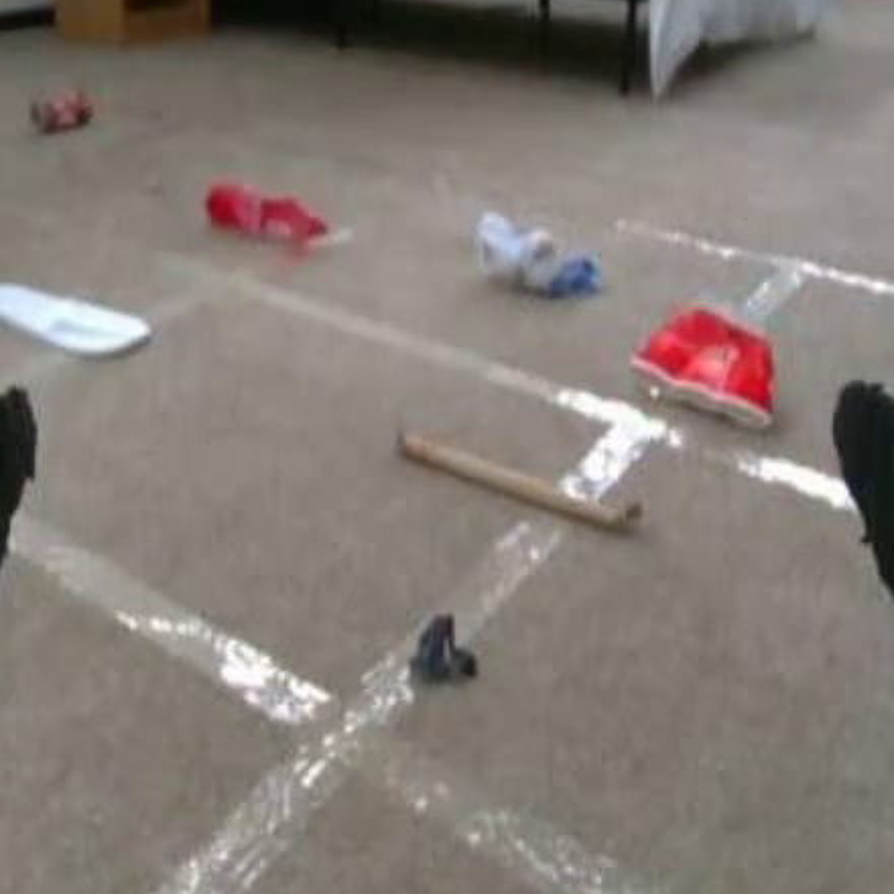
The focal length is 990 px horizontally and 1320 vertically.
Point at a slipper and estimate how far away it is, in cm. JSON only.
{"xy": [84, 330], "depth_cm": 123.8}
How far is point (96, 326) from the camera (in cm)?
125.4
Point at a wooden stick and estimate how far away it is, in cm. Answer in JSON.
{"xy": [415, 445], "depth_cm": 100.7}
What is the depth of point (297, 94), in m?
2.548
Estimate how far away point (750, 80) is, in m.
2.897
